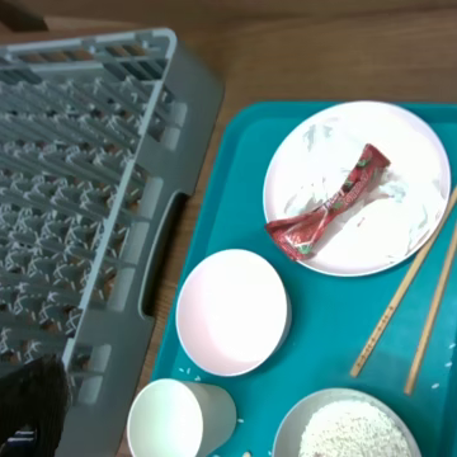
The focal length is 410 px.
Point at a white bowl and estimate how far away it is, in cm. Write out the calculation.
Position in the image: (234, 317)
Edge pixels: (188, 355), (273, 270)
Apparent span = √((273 - 188)² + (355 - 270)²) = 120 px
True span ≈ 11.9 cm
Depth = focal length · true span / apparent span = 410 · 11.9 / 120 = 40.7 cm
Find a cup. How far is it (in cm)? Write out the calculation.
Position in the image: (180, 425)
Edge pixels: (128, 417), (235, 417)
Apparent span = 235 - 128 = 107 px
True span ≈ 9.8 cm
Depth = focal length · true span / apparent span = 410 · 9.8 / 107 = 37.6 cm
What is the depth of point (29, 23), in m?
0.805
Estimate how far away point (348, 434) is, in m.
0.362
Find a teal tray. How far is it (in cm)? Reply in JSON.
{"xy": [338, 304], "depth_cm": 40.0}
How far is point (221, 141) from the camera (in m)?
0.501
